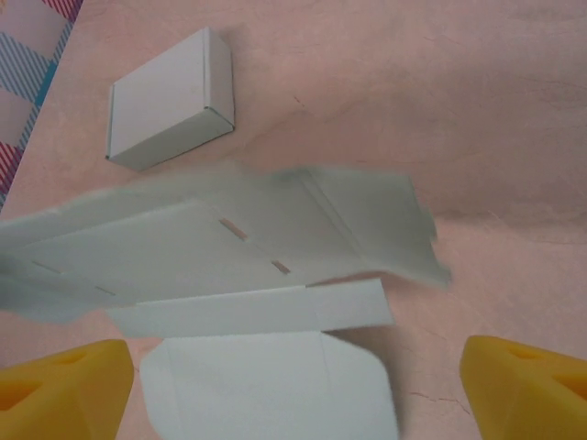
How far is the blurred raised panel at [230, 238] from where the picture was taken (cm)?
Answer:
Approx. 17.6 cm
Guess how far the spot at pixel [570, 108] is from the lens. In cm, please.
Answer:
Approx. 23.0 cm
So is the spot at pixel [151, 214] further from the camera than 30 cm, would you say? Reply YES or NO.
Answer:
NO
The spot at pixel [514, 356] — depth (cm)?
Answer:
Approx. 7.6 cm
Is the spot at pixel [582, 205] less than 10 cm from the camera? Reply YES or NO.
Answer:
NO
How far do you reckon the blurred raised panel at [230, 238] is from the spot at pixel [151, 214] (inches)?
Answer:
Approx. 1.5 in
